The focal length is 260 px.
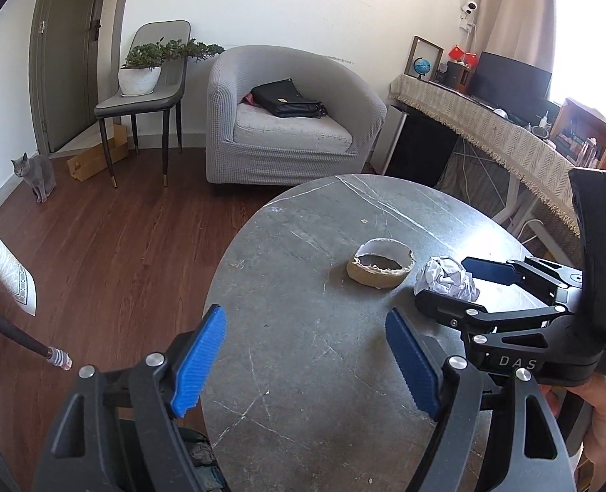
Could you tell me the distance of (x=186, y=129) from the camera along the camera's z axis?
1329mm

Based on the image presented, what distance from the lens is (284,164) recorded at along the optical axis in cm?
97.4

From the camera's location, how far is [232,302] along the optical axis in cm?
16.1

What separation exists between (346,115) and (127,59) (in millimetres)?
1022

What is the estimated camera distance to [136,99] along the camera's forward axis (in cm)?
81.1

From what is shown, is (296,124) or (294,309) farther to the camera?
(296,124)

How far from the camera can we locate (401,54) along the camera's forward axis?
119.1 cm

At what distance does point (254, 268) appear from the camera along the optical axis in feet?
0.610

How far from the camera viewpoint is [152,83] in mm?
874

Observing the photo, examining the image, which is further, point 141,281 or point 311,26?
point 311,26

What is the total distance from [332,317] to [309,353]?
3.2cm

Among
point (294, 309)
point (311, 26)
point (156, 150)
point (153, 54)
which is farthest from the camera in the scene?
point (156, 150)

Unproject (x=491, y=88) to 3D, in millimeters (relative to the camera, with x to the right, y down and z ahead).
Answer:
(1190, -988, 1044)

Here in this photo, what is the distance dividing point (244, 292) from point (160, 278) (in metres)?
0.714

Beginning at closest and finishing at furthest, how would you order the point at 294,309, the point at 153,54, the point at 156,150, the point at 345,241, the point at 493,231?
the point at 294,309 < the point at 345,241 < the point at 493,231 < the point at 153,54 < the point at 156,150

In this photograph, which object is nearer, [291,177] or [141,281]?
[141,281]

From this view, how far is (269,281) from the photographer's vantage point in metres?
0.180

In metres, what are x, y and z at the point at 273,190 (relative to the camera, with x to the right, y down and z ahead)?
(-0.142, -0.268, 1.217)

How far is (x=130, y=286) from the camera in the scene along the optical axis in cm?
68.3

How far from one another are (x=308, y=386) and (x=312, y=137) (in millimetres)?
936

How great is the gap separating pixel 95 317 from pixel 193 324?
33.4 centimetres

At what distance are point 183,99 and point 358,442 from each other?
1.610m

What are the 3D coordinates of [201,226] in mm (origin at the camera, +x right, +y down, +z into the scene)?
(-396, -74, 942)
